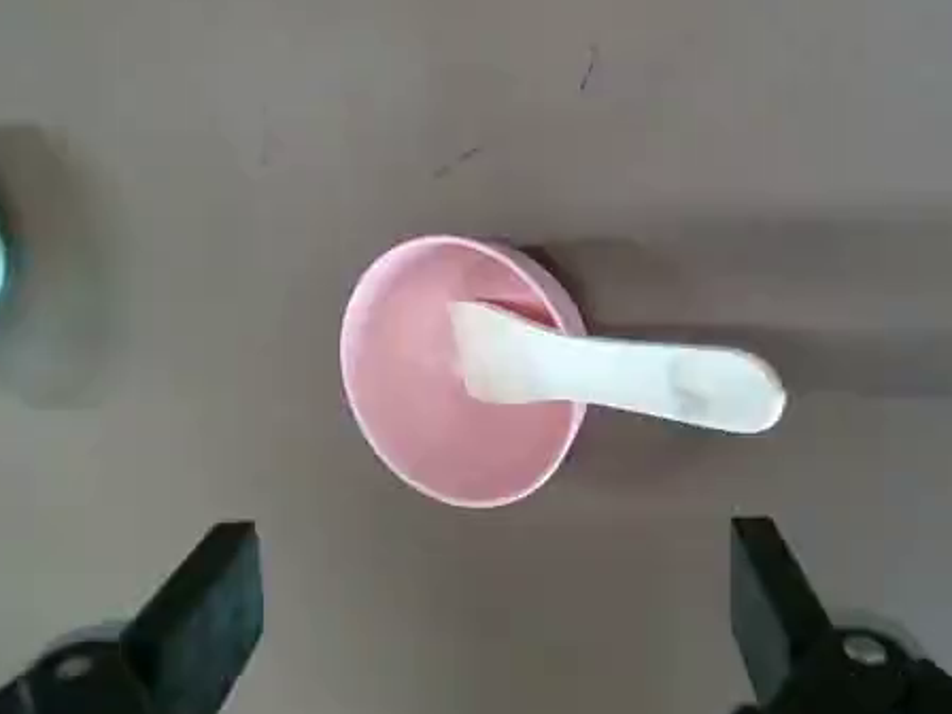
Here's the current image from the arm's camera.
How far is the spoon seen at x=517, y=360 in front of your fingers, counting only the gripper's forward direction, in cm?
Estimated 19.9 cm.
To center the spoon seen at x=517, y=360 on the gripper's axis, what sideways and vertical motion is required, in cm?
Go 0.5 cm to the left and 2.1 cm down.
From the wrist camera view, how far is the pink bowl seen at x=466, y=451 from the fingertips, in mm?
It measures 230 mm.
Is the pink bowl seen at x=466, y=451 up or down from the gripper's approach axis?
It's down.
